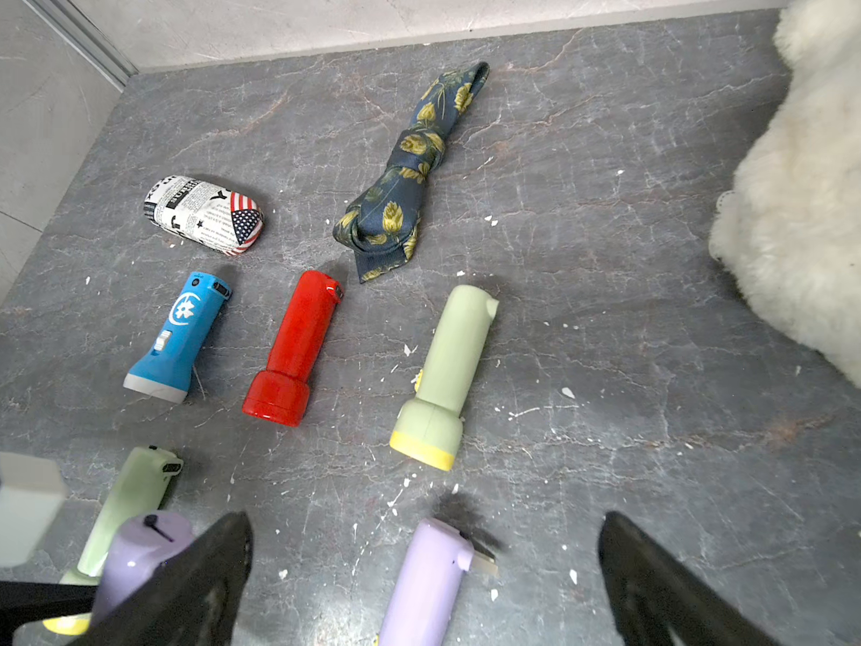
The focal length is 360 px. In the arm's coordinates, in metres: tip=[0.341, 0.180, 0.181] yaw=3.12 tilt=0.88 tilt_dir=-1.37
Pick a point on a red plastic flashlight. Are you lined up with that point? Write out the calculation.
Red plastic flashlight: at (277, 393)
Going straight down, the gripper lands at: (495, 502)
Gap right in the picture ≈ -0.155 m
Gap up in the picture ≈ 0.069 m
Picture right, in the arm's axes = (cos(yaw), sin(yaw)) = (cos(3.12), sin(3.12)) = (-1.000, 0.022)
Picture up, in the arm's axes = (-sin(yaw), cos(yaw)) = (-0.022, -1.000)
Move = gap right · picture right + gap up · picture up = -0.155 · (-1.000, 0.022) + 0.069 · (-0.022, -1.000) = (0.153, -0.072) m
New position = tip + move = (0.341, 0.180) + (0.153, -0.072) = (0.494, 0.108) m
Length of the move = √(0.153² + (-0.072)²) = 0.169 m
Lined up (within 0.02 m)? 0.169 ≥ 0.02, so no
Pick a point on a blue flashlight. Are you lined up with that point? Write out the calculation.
Blue flashlight: at (159, 375)
Going straight down, the gripper lands at: (495, 502)
Gap right in the picture ≈ -0.277 m
Gap up in the picture ≈ 0.089 m
Picture right, in the arm's axes = (cos(yaw), sin(yaw)) = (cos(3.12), sin(3.12)) = (-1.000, 0.022)
Picture up, in the arm's axes = (-sin(yaw), cos(yaw)) = (-0.022, -1.000)
Move = gap right · picture right + gap up · picture up = -0.277 · (-1.000, 0.022) + 0.089 · (-0.022, -1.000) = (0.275, -0.095) m
New position = tip + move = (0.341, 0.180) + (0.275, -0.095) = (0.616, 0.085) m
Length of the move = √(0.275² + (-0.095)²) = 0.291 m
Lined up (within 0.02 m)? 0.291 ≥ 0.02, so no
